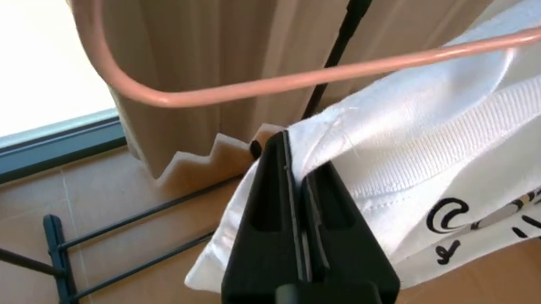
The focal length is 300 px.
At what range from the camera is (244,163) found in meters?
1.21

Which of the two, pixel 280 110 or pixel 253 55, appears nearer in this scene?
pixel 253 55

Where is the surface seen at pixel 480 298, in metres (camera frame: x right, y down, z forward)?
(0.787, 0.553, 1.103)

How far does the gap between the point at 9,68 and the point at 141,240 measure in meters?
0.63

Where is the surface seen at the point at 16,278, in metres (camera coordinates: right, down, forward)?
(-0.751, 0.377, 0.863)

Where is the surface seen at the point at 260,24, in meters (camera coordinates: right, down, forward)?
(-0.026, -0.304, 0.707)

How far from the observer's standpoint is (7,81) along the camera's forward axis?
2.818 ft

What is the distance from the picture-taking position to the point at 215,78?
878 mm

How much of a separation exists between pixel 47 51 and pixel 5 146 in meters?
0.41

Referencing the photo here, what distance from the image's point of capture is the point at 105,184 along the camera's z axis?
106.0 cm

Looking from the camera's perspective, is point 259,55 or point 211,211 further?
point 211,211

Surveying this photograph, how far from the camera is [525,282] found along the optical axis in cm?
116.5

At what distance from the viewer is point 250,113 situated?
101.2cm

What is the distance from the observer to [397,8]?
869 mm

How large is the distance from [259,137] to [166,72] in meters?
0.52

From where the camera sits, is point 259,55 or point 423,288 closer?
point 259,55

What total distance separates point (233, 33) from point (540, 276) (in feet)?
4.90

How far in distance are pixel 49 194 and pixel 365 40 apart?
1175 millimetres

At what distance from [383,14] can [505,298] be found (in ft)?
3.73

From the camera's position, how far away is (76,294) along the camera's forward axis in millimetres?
856

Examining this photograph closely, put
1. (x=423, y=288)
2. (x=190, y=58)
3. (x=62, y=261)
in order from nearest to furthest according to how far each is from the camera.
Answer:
1. (x=190, y=58)
2. (x=62, y=261)
3. (x=423, y=288)

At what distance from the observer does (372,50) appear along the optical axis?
101.1 centimetres

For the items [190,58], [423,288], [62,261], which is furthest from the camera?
[423,288]
